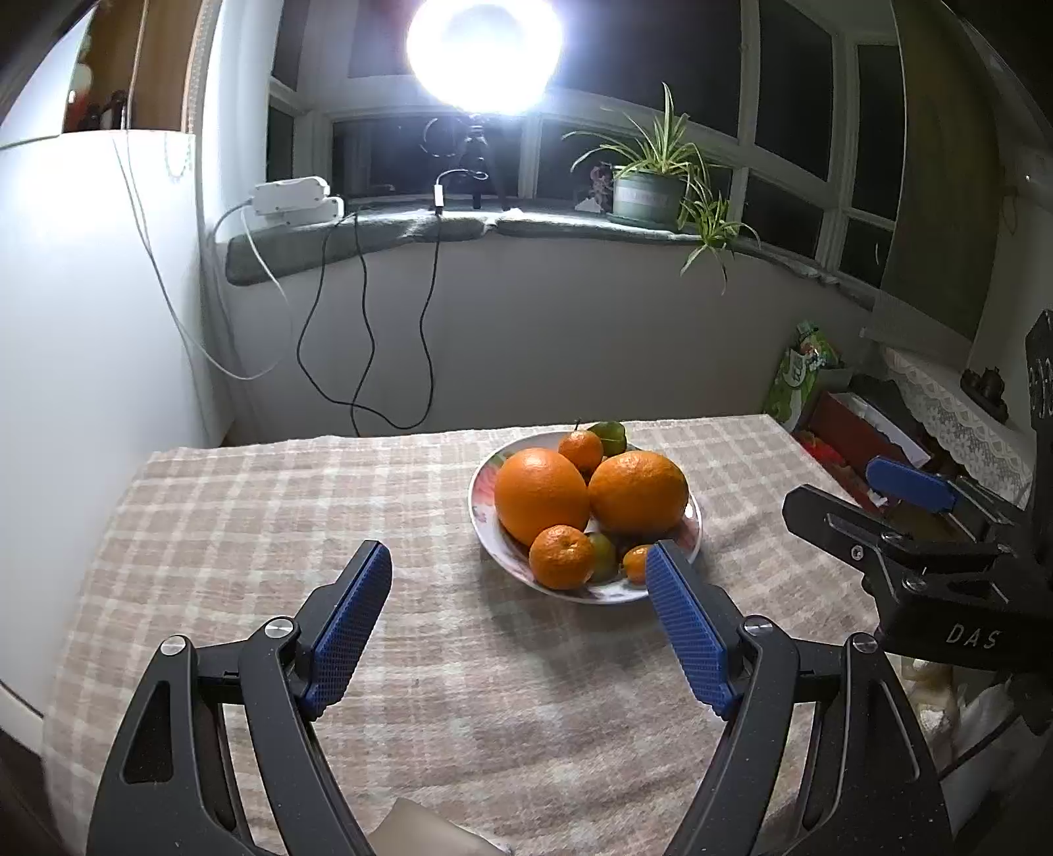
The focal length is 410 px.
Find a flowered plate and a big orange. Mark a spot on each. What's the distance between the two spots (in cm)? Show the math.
Flowered plate: pixel (510, 554), depth: about 25.9 cm
Big orange: pixel (539, 492), depth: about 25.8 cm
Offset across the image: about 4.5 cm
Depth offset = 25.9 - 25.8 = 0.1 cm
Straight-line distance = sqrt(offset across the image^2 + depth offset^2) = sqrt(4.5^2 + 0.1^2) = 4.5 cm
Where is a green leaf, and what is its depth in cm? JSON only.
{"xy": [612, 432], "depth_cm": 33.8}
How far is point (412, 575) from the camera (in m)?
0.269
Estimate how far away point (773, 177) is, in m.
1.218
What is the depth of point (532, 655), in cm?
22.4
